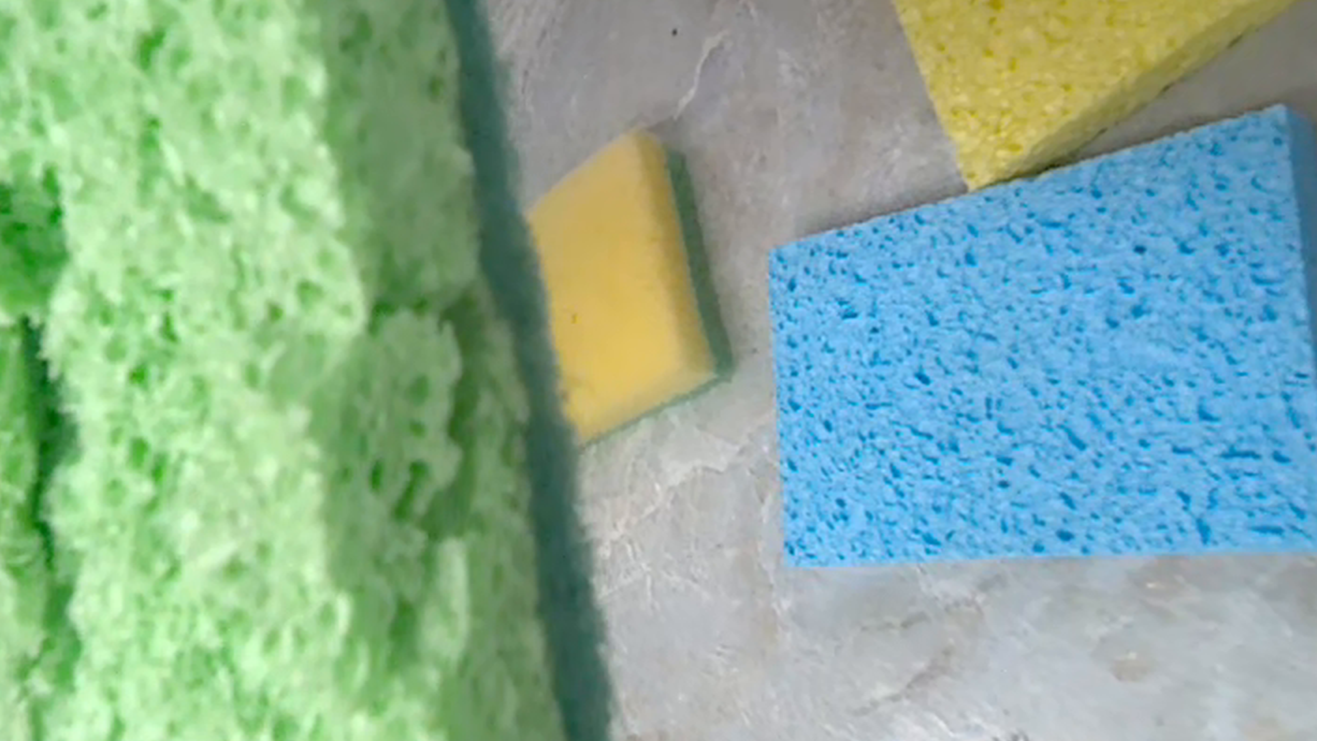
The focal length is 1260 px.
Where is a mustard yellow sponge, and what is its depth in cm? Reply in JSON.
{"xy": [629, 328], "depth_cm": 35.4}
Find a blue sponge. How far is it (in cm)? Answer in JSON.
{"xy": [1054, 360], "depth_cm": 26.6}
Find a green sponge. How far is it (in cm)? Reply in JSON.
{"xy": [193, 259], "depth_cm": 9.7}
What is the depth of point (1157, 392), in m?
0.250
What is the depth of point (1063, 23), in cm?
26.9
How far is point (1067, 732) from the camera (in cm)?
27.4
